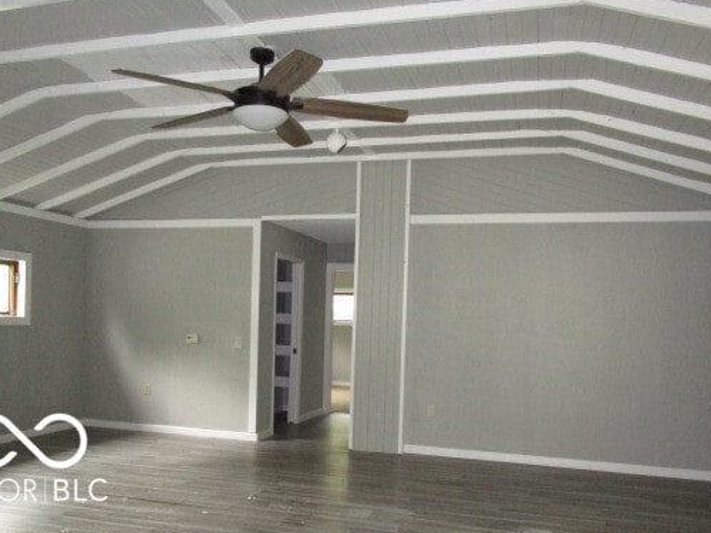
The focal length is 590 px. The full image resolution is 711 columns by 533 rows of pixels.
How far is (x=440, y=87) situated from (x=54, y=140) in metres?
3.26

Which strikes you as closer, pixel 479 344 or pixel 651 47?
pixel 651 47

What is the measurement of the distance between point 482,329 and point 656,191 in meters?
2.07

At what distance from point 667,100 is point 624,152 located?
1353mm

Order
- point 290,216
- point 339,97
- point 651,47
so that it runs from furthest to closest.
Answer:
point 290,216
point 339,97
point 651,47

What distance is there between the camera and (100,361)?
704 centimetres

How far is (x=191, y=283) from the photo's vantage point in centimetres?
679

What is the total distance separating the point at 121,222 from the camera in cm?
703

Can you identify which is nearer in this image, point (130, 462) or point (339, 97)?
point (339, 97)

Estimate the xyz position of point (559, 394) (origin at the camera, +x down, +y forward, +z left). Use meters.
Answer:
(1.23, 5.70, -1.96)

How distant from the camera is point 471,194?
19.7ft

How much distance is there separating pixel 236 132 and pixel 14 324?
3211 millimetres

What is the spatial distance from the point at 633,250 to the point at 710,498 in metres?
2.18

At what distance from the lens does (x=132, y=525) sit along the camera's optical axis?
13.0 ft

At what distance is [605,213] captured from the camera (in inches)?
222

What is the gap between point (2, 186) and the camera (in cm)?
577

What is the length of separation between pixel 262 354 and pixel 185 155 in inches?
90.7

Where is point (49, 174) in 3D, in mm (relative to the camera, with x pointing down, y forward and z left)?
(-882, 5646, 2925)

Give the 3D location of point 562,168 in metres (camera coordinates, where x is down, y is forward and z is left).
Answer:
(-0.96, 5.77, -2.01)

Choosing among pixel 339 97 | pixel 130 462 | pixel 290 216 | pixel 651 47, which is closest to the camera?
pixel 651 47

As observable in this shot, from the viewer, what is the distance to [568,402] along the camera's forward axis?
18.6 ft

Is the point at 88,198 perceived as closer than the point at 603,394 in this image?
No

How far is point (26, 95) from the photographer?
14.2 ft
